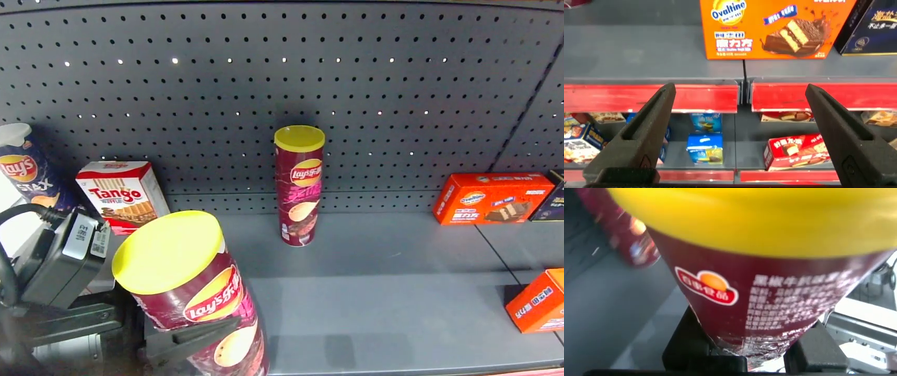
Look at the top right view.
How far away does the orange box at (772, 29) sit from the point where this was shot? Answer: Approx. 20.9 centimeters
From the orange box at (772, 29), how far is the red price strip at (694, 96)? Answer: Approx. 13.0 centimeters
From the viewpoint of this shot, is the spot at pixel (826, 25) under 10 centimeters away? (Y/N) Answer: N
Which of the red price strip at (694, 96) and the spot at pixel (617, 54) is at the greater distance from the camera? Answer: The spot at pixel (617, 54)
